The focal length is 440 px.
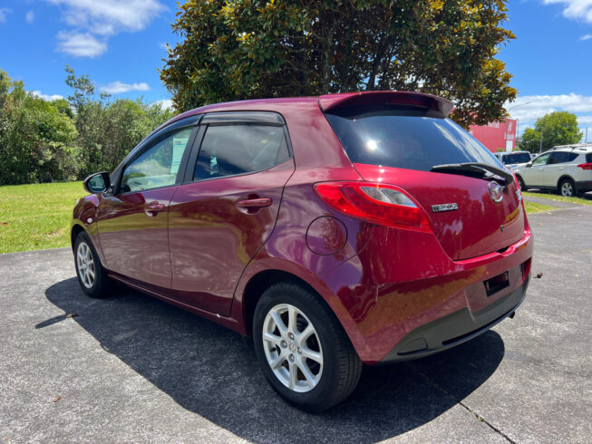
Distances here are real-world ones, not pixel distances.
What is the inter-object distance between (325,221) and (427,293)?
23.5 inches

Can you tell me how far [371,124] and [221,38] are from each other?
7.60 metres

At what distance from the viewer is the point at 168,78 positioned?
10.7 metres

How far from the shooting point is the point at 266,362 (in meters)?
2.59

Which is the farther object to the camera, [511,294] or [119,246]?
[119,246]

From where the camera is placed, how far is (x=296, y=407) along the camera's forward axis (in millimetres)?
2455

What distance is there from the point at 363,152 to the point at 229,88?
803cm

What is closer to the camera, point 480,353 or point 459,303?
point 459,303

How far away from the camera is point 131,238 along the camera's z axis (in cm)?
369

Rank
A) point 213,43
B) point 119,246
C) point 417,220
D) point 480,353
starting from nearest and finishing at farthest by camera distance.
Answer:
point 417,220 → point 480,353 → point 119,246 → point 213,43

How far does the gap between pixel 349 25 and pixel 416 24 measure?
1485 mm

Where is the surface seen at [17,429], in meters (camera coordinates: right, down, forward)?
(-1.49, 1.11, 2.35)

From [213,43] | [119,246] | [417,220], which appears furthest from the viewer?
[213,43]

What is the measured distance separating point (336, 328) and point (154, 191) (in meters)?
1.97

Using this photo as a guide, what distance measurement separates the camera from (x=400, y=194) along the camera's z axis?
7.02 feet

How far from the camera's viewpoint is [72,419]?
7.97ft

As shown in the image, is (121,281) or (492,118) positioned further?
(492,118)

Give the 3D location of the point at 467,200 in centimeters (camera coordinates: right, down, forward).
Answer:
(92, -11, 234)

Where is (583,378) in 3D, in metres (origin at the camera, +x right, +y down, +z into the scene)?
(1.81, 0.98, 2.75)

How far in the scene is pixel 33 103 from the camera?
180 feet

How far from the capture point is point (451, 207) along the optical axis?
226 centimetres

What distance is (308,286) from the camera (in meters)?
2.27

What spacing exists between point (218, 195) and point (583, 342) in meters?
2.91
